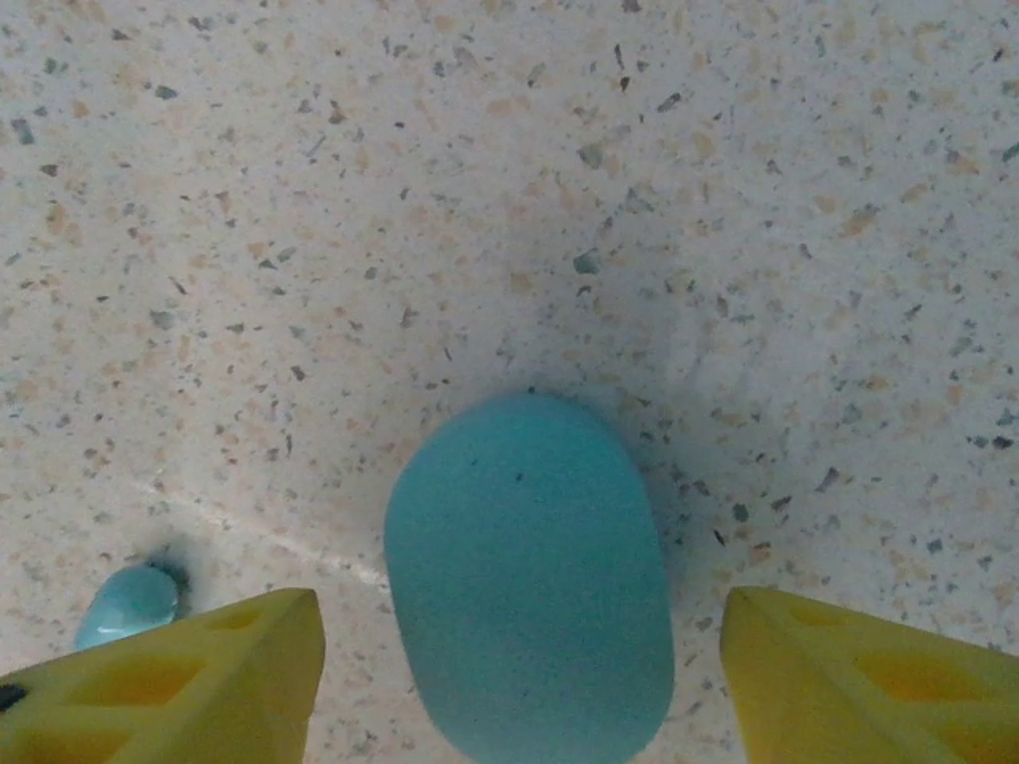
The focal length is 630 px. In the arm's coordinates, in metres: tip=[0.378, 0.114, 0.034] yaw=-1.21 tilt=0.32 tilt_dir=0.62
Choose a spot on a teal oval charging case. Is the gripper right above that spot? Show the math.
Teal oval charging case: pixel (527, 580)
Where the gripper would land: (521, 619)
Offset right in the image ≈ 0.001 m
Offset up in the image ≈ 0.008 m
Image right, in the arm's axes = (cos(yaw), sin(yaw)) = (cos(-1.21), sin(-1.21)) = (0.353, -0.936)
Image up, in the arm's axes = (-sin(yaw), cos(yaw)) = (0.936, 0.353)
Move = offset right · image right + offset up · image up = 0.001 · (0.353, -0.936) + 0.008 · (0.936, 0.353) = (0.008, 0.002) m
Target = tip + move = (0.378, 0.114) + (0.008, 0.002) = (0.386, 0.116) m
Length of the move = √(0.008² + 0.002²) = 0.008 m
Lined up (within 0.02 m)? 0.008 < 0.02, so yes
